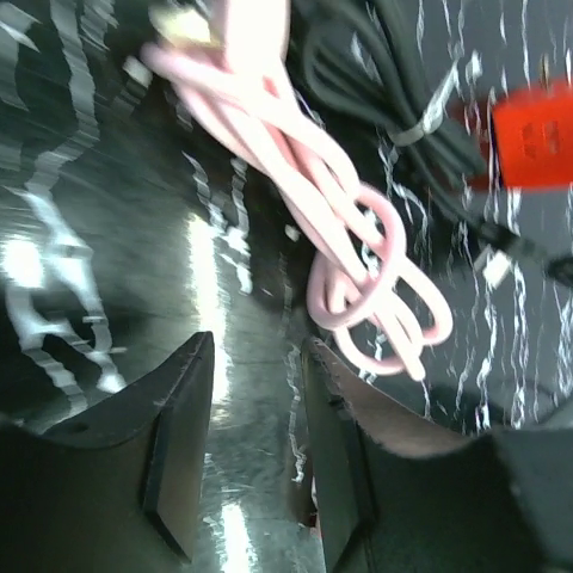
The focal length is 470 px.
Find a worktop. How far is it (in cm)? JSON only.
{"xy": [36, 179], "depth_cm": 14.1}
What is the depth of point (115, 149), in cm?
15.5
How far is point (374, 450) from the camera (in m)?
0.06
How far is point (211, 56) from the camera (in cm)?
14.5
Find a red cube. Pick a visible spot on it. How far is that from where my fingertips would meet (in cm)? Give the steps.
Where the fingertips would meet: at (258, 351), depth ≈ 14.9 cm
Red cube: at (555, 125), depth ≈ 28.9 cm
Forward = object depth − fingertip depth = 28.9 − 14.9 = 14.0 cm
Right of the fingertips ≈ 18.5 cm
Down from the fingertips ≈ -12.3 cm
Straight-line distance = √(forward² + right² + down²) = √(14.0² + 18.5² + (-12.3)²) = 26.3 cm
